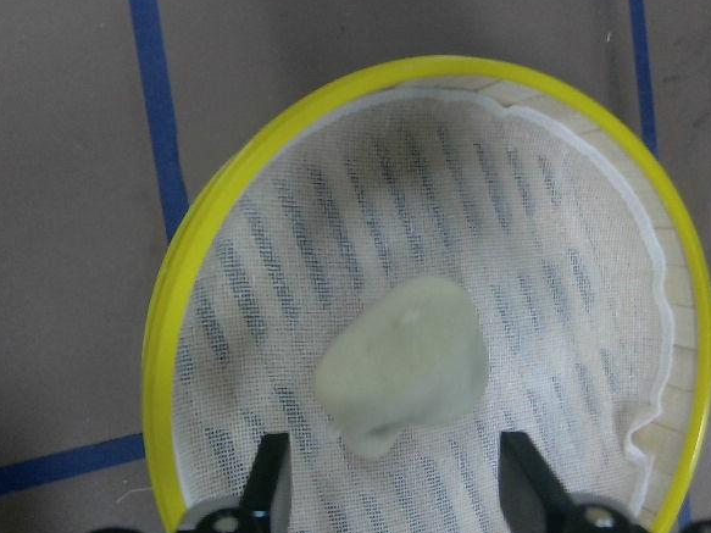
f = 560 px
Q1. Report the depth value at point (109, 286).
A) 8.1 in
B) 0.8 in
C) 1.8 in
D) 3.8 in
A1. A

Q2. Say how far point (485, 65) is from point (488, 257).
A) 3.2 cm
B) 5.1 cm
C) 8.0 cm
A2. C

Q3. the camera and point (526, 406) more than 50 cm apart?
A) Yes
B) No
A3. B

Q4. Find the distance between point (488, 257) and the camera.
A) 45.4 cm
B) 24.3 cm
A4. B

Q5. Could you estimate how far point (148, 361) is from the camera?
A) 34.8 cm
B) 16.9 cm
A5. B

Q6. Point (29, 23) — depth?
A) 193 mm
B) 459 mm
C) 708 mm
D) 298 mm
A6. A

